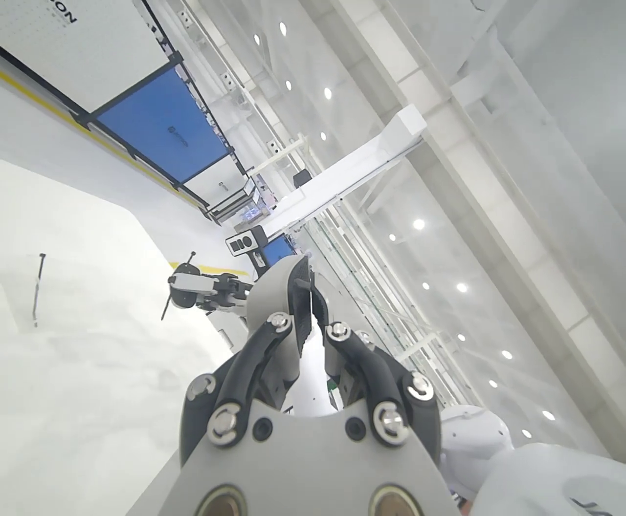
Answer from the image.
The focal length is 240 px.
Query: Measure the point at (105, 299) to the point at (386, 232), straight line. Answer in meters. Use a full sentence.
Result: A string stretched from the point at (105, 299) to the point at (386, 232) would measure 5.09 m.
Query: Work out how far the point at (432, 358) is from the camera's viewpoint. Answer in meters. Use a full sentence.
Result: The picture puts the point at (432, 358) at a depth of 5.10 m.
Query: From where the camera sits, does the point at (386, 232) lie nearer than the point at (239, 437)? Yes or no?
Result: No.
